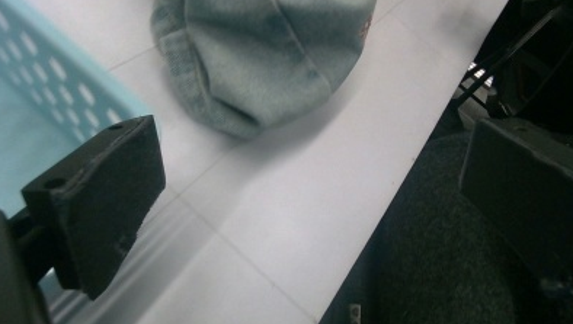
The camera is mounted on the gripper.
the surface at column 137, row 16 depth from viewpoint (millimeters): 232
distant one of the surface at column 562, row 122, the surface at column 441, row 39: surface at column 562, row 122
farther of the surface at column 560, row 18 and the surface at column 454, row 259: surface at column 560, row 18
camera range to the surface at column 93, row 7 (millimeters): 223
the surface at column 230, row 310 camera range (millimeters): 167
